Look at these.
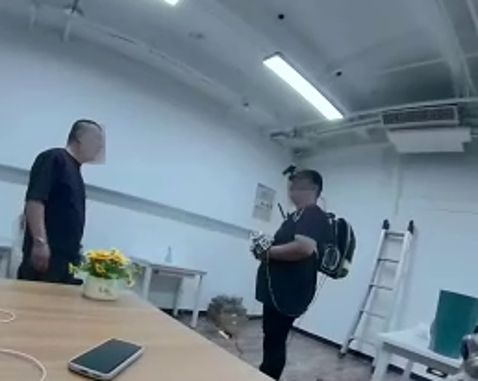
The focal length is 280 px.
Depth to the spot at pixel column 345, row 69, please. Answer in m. 3.46 metres
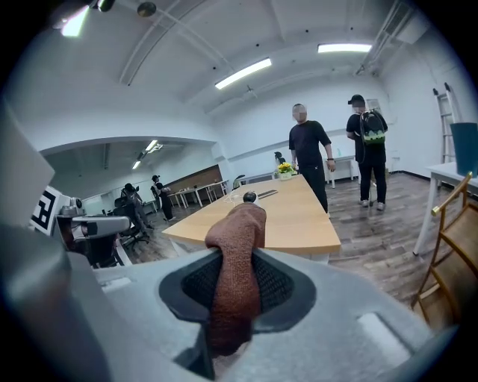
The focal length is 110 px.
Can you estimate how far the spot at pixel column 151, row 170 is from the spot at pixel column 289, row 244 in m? 7.74 metres
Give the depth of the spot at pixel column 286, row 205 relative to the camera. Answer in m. 0.51 metres
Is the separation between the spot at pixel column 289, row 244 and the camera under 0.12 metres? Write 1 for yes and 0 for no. 0
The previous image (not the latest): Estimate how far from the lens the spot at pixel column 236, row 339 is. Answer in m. 3.02 metres
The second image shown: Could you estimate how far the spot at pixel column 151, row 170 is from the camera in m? 5.63 metres
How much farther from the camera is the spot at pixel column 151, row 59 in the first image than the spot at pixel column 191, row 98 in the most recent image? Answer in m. 1.05 metres
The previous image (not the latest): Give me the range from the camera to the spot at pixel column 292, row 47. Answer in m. 3.25 metres
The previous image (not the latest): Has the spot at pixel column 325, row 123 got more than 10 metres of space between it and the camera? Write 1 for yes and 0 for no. 0
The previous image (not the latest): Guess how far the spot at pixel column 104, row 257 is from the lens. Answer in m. 0.83 metres
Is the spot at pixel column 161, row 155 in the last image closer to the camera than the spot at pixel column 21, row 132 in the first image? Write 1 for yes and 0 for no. 0
